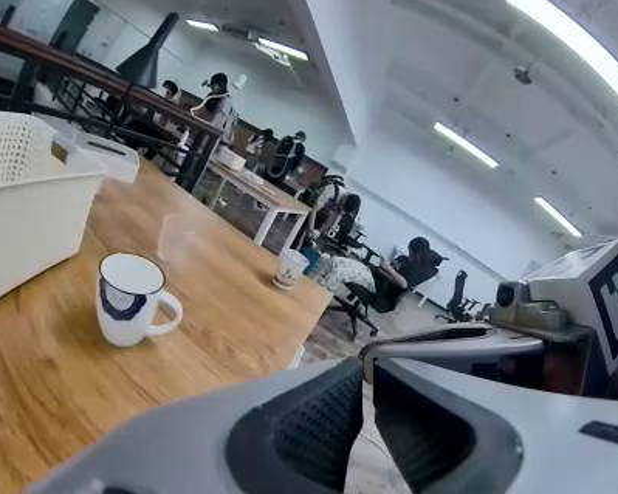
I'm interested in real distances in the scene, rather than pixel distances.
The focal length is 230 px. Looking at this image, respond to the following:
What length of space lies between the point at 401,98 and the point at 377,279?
3.61 metres

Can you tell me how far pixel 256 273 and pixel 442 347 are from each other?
0.56m

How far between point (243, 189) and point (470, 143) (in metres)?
3.23

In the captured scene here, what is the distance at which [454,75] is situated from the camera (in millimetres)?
2361

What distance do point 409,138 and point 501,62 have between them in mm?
2533

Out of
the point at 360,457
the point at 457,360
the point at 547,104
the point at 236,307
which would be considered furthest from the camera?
the point at 547,104

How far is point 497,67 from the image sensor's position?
1.73m

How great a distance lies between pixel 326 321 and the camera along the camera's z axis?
211.2cm

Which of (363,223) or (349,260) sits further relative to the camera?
(363,223)

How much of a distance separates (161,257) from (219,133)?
1565 mm

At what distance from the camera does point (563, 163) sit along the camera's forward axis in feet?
6.92

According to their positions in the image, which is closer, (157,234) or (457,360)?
(457,360)

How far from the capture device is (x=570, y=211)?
2634 mm

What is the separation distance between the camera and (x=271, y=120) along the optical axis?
5.07 meters

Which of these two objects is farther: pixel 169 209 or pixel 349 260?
pixel 349 260

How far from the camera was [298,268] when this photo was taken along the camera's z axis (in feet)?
1.98

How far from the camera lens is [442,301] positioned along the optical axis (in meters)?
4.18

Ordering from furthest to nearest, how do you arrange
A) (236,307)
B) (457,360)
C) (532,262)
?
1. (532,262)
2. (236,307)
3. (457,360)

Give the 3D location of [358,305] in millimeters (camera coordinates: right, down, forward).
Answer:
(475, 590, 2248)

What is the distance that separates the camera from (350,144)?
456.7cm

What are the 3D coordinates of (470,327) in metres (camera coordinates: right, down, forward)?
(0.117, 0.062, 0.142)

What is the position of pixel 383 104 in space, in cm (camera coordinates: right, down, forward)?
(140.2, -296.1, 418.1)

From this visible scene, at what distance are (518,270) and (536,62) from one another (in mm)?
4045
